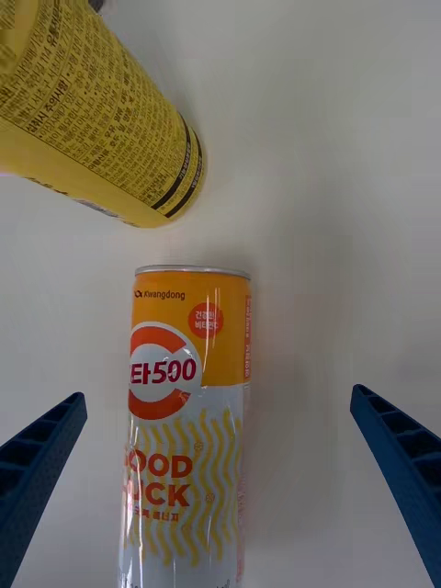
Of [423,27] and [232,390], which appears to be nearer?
[232,390]

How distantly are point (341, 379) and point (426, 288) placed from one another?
0.054 meters

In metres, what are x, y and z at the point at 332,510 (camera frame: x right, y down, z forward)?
(0.050, 0.096, 0.159)

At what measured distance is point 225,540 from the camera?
135mm

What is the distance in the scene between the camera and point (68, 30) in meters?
0.099

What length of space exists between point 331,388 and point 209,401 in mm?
61

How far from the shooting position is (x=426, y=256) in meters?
0.154

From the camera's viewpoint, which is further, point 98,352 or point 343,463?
point 98,352

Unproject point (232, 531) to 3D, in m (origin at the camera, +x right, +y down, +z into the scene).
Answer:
(0.005, 0.091, 0.138)

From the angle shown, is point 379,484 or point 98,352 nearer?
point 379,484

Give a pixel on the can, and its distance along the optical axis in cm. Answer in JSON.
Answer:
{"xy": [189, 423], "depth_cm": 13.4}

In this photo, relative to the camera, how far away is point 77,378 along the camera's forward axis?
21.4 centimetres

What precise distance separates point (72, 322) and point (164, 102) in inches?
5.37

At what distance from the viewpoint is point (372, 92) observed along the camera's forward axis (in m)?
0.168

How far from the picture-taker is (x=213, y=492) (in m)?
0.134

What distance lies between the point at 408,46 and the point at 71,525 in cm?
30.5

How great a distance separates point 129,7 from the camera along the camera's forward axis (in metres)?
0.225

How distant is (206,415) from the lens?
136 mm
